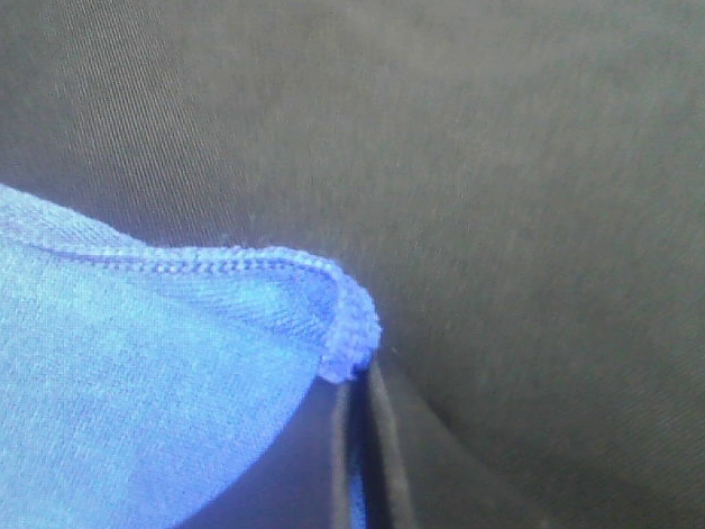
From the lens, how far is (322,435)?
8.4 centimetres

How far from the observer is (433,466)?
0.076 m

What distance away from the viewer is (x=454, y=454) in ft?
0.263

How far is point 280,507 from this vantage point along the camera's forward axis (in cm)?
6.6

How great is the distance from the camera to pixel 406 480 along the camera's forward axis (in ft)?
0.239

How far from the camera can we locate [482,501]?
6.8 cm

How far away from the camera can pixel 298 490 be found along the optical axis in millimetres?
70

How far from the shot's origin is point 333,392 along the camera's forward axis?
9.8 centimetres
